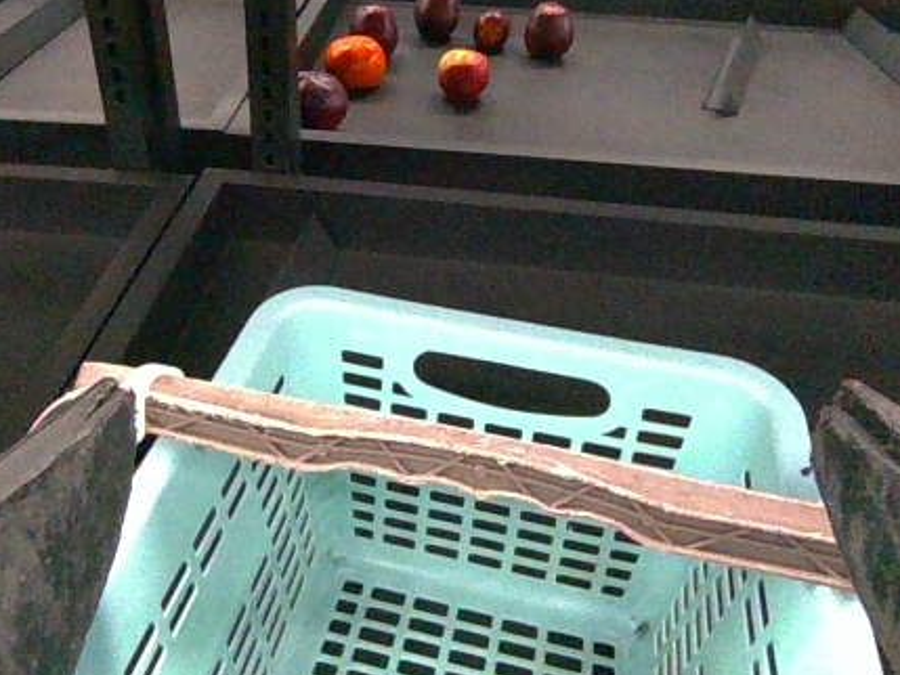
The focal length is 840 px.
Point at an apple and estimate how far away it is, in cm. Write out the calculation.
Location: (464, 76)
Edges: (464, 49), (464, 103)
Size in the image = 103 - 49 = 54 px
Physical size ≈ 7.6 cm
Depth = focal length × physical size / size in the image = 840 × 7.6 / 54 = 118.2 cm
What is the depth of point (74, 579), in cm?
8.5
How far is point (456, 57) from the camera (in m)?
1.18
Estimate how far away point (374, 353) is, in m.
0.47
